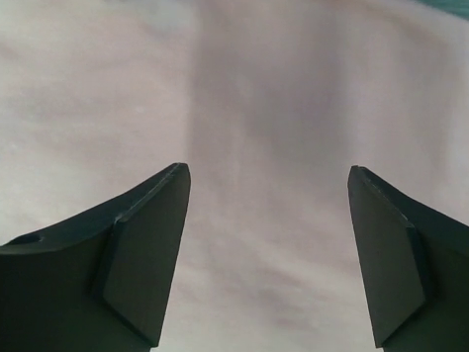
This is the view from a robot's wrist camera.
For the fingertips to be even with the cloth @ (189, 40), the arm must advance 0.075m.
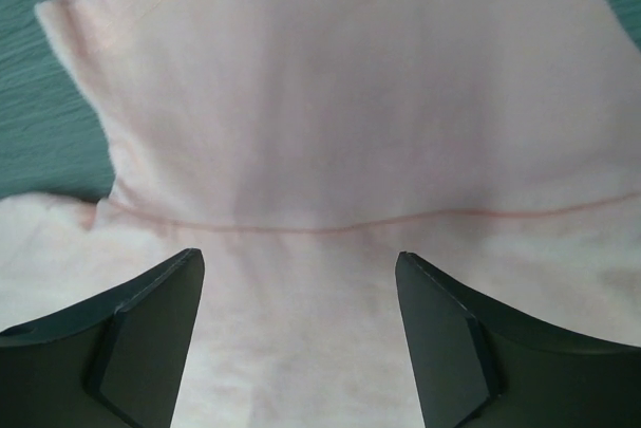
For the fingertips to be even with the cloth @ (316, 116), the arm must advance 0.048m.
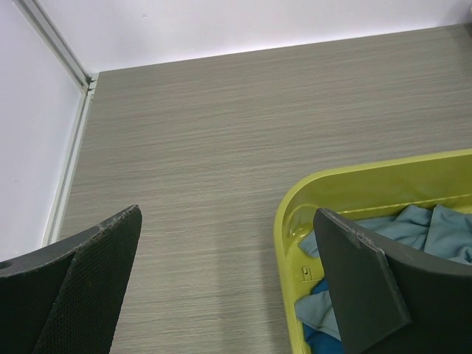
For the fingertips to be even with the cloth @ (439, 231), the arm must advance 0.103m.
